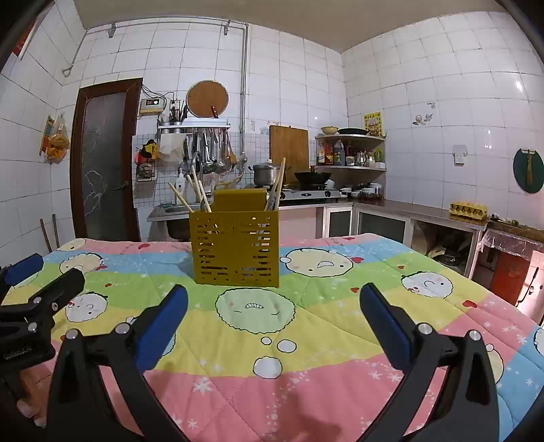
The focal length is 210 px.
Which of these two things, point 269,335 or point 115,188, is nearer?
point 269,335

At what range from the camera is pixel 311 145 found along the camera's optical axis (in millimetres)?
2070

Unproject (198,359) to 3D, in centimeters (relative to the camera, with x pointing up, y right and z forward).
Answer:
(-14.6, -8.0, 17.9)

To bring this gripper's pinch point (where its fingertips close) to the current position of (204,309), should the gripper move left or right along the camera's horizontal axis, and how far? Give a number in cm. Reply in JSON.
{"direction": "left", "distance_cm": 9.9}

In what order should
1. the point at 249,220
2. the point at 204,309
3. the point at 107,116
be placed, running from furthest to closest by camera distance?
1. the point at 107,116
2. the point at 249,220
3. the point at 204,309

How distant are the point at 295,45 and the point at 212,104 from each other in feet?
4.310

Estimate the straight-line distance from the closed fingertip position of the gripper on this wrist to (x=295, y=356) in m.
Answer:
0.122

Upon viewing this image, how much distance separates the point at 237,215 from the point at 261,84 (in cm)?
190.5

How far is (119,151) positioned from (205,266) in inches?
63.87

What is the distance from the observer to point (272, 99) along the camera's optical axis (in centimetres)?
178.8

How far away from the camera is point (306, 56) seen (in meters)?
1.849

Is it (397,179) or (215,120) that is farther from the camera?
(397,179)

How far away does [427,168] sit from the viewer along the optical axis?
1475mm

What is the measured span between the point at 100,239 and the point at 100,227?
0.113 meters

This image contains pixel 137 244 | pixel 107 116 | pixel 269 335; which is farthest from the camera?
pixel 107 116

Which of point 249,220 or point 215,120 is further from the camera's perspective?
point 215,120

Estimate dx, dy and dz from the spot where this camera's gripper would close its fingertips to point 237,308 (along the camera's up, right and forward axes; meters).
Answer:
(-0.085, -0.052, 0.149)

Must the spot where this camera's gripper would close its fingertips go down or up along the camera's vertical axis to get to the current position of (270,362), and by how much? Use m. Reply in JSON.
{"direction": "down", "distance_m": 0.106}

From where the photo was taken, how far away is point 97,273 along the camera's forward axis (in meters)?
0.331

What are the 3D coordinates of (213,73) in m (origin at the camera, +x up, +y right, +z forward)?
(1.345, -0.532, 1.483)

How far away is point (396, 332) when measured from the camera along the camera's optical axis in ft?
0.212

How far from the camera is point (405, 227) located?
1.239 meters

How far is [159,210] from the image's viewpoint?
4.039ft

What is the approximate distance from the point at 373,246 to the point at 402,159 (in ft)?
5.693

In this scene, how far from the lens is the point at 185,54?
1.314 meters

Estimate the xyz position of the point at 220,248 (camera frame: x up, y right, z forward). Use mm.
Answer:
(-43, -87, 343)

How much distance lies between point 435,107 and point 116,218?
2.946 m
